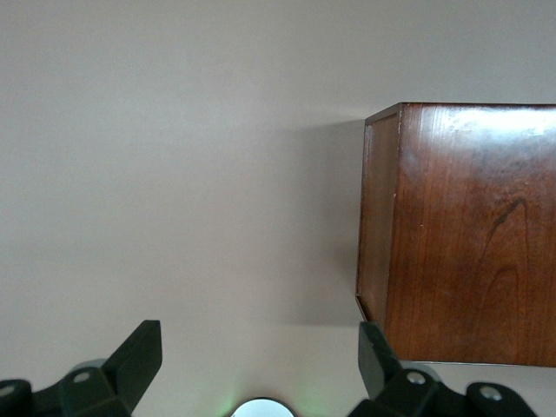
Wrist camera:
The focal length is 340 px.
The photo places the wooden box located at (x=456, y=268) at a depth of 43.3 cm.
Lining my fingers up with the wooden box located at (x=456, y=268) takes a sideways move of 23.7 cm to the right.
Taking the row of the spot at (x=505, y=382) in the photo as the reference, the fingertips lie above it.
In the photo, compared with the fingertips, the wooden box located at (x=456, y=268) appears higher.
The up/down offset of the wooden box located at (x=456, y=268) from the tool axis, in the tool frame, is 3.5 cm down.
